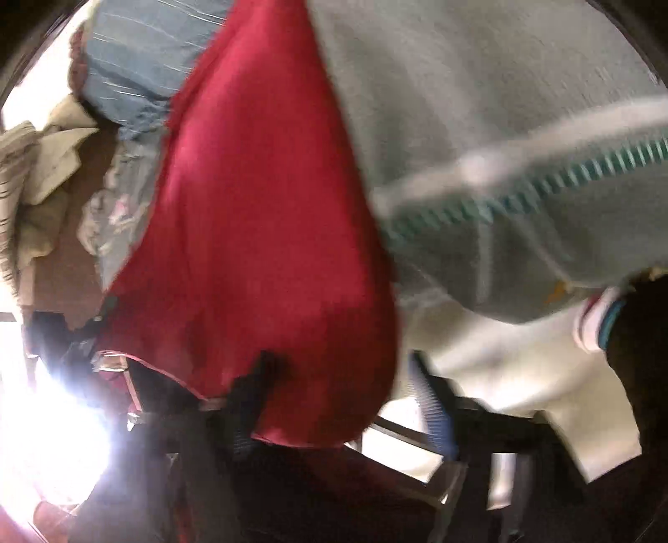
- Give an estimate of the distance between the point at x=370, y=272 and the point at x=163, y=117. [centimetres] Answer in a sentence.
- Going straight from the point at x=370, y=272 to the point at x=163, y=117 covers 68.3 cm.
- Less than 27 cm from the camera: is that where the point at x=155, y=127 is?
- No
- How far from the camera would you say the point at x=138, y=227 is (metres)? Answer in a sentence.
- In camera coordinates, the point at x=138, y=227 has a depth of 0.390 m.
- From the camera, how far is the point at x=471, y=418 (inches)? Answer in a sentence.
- In this image, the depth of the point at x=471, y=418 is roughly 2.7 in.
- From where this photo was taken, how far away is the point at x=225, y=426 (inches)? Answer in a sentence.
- Along the camera's viewing axis, the point at x=225, y=426 is 2.7 in out.
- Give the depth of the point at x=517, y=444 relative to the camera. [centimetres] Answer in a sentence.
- The point at x=517, y=444 sits 5.3 cm from the camera.
